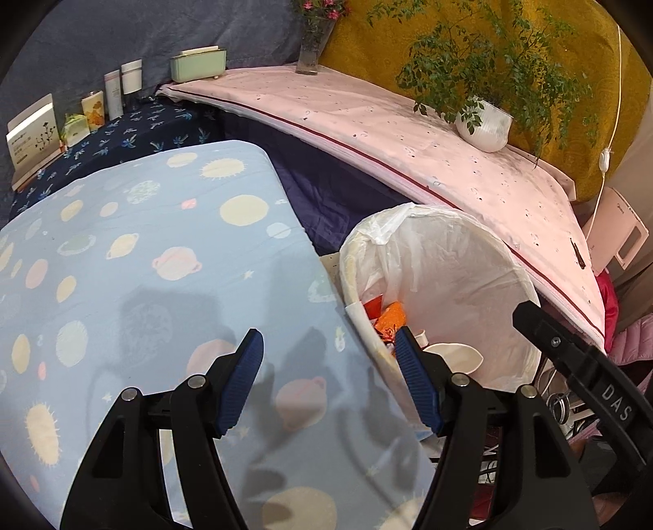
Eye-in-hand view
[INFO] viewer distance to point x=242, y=226: 24 centimetres
[INFO] viewer distance to point x=227, y=80: 61 centimetres
[INFO] nearest pick (point x=260, y=283, point x=472, y=397): point x=472, y=397
[INFO] more remote of point x=465, y=433 and point x=490, y=124: point x=490, y=124
[INFO] direct distance point x=227, y=80–point x=166, y=229: 70 centimetres
[INFO] point x=166, y=229 z distance from camera: 22 centimetres
[INFO] true distance point x=472, y=397 to point x=242, y=226: 24 centimetres
[INFO] real distance point x=260, y=283 to point x=490, y=124: 66 centimetres
